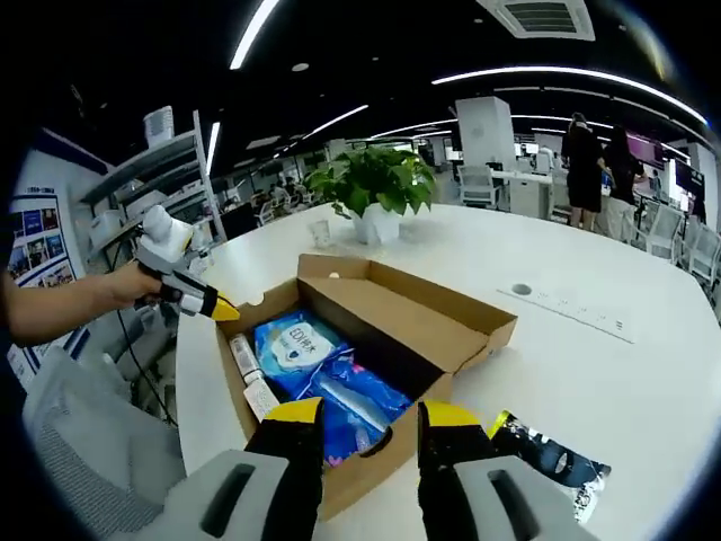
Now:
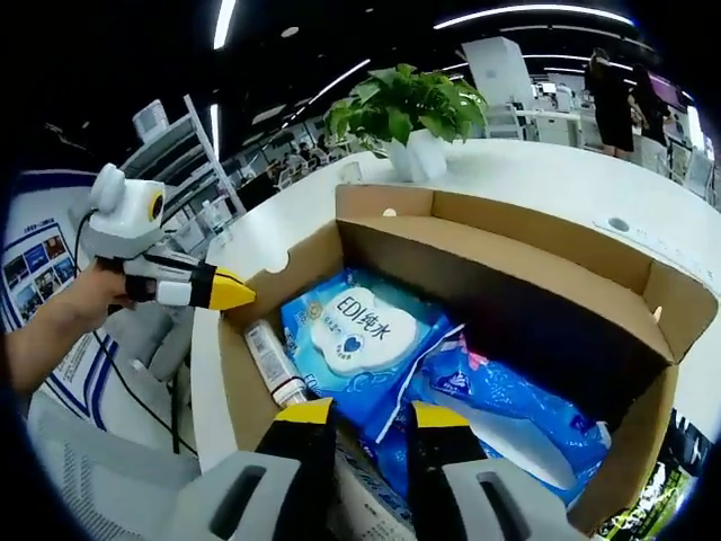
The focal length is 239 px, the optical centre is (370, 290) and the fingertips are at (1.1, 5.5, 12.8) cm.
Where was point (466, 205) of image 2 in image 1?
[389, 275]
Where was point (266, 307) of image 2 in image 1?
[245, 325]
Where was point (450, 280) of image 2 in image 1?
[354, 326]
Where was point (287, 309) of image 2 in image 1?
[259, 330]
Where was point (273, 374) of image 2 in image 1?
[245, 366]
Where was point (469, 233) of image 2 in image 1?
[381, 297]
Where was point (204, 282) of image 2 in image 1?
[211, 300]
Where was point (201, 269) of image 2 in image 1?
[209, 291]
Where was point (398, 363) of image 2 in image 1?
[316, 365]
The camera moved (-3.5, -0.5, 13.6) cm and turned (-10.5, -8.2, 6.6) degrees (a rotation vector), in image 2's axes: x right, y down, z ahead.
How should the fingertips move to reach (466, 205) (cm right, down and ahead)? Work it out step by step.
Same point in image 1: (389, 275)
Lens distortion: too large to triangulate
Depth ≈ 26.9 cm
Right of the camera ≈ 12.1 cm
Down from the camera ≈ -10.6 cm
Offset = (right, down, depth) - fingertips = (12.1, -10.6, 26.9) - (1.1, 5.5, 12.8) = (11.0, -16.1, 14.1) cm
Is that point where the fingertips would close? no
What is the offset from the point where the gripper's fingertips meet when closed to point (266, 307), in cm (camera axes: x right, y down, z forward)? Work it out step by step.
Same point in image 1: (245, 325)
Lens distortion: too large to triangulate
Depth ≈ 22.8 cm
Right of the camera ≈ -10.7 cm
Down from the camera ≈ 1.7 cm
Offset = (right, down, depth) - fingertips = (-10.7, 1.7, 22.8) - (1.1, 5.5, 12.8) = (-11.8, -3.8, 10.0) cm
Is that point where the fingertips would close? no
